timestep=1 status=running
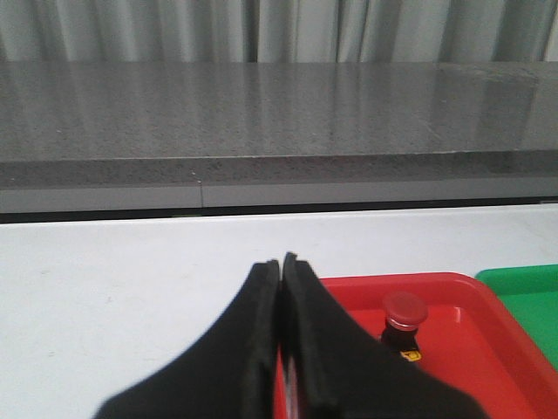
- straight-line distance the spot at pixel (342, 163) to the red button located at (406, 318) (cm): 29
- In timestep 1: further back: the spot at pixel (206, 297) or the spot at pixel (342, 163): spot at pixel (342, 163)
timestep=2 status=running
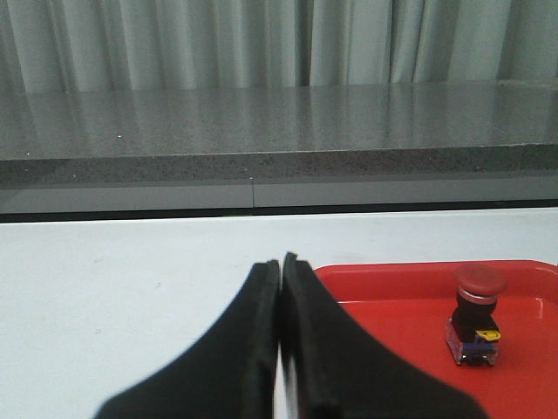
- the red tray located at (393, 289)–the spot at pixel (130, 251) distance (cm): 32
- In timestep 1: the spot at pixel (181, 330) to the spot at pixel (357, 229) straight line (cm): 29
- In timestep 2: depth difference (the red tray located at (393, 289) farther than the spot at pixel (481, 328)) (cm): 10
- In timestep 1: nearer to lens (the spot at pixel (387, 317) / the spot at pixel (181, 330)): spot at pixel (387, 317)
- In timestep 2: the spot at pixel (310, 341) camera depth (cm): 7
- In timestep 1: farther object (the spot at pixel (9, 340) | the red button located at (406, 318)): spot at pixel (9, 340)
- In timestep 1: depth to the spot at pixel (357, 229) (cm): 62
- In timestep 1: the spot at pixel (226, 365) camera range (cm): 6
